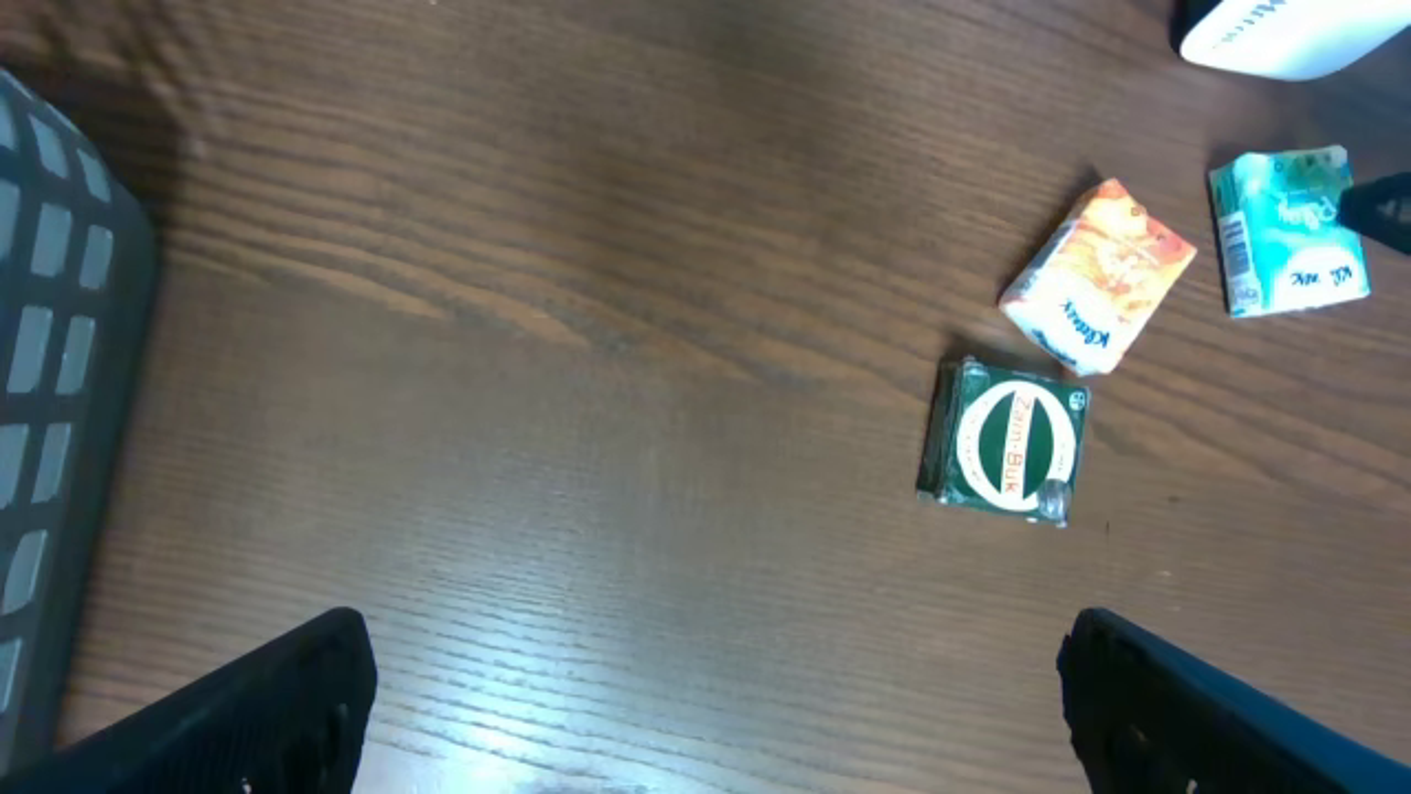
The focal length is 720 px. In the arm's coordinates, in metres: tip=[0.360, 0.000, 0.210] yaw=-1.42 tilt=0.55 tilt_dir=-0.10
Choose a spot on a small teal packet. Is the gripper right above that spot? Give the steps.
Small teal packet: at (1290, 252)
Where the gripper would land: (630, 512)
Offset right in the image: about 0.299 m
Offset up in the image: about 0.122 m
Image right, in the arm's axes = (cos(yaw), sin(yaw)) = (cos(-1.42), sin(-1.42)) = (0.150, -0.989)
Image up, in the arm's axes = (-sin(yaw), cos(yaw)) = (0.989, 0.150)
Move = offset right * image right + offset up * image up = 0.299 * (0.150, -0.989) + 0.122 * (0.989, 0.150) = (0.166, -0.277) m
New position = tip + move = (0.360, 0.000) + (0.166, -0.277) = (0.526, -0.277) m
Distance to move = sqrt(0.166^2 + (-0.277)^2) = 0.323 m
Lined up (within 0.02 m)? 0.323 >= 0.02, so no
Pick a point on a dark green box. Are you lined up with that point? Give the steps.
Dark green box: at (1002, 455)
Where the gripper would land: (630, 512)
Offset right in the image: about 0.159 m
Offset up in the image: about 0.026 m
Image right, in the arm's axes = (cos(yaw), sin(yaw)) = (cos(-1.42), sin(-1.42)) = (0.150, -0.989)
Image up, in the arm's axes = (-sin(yaw), cos(yaw)) = (0.989, 0.150)
Move = offset right * image right + offset up * image up = 0.159 * (0.150, -0.989) + 0.026 * (0.989, 0.150) = (0.050, -0.153) m
New position = tip + move = (0.360, 0.000) + (0.050, -0.153) = (0.410, -0.153) m
Distance to move = sqrt(0.050^2 + (-0.153)^2) = 0.161 m
Lined up (within 0.02 m)? 0.161 >= 0.02, so no
